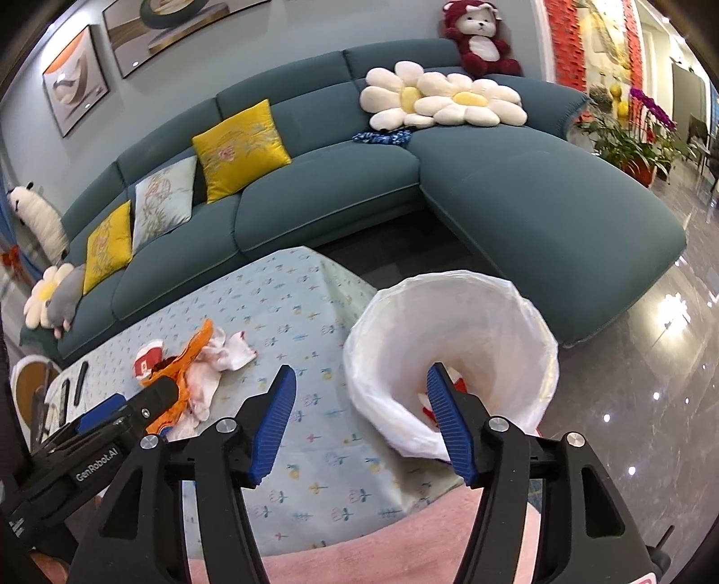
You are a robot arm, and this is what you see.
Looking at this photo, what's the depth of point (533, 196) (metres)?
0.552 m
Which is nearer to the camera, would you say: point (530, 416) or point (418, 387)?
point (530, 416)
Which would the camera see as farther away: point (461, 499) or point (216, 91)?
point (216, 91)
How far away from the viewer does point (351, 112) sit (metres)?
1.154 m
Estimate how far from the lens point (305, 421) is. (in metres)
0.318 m
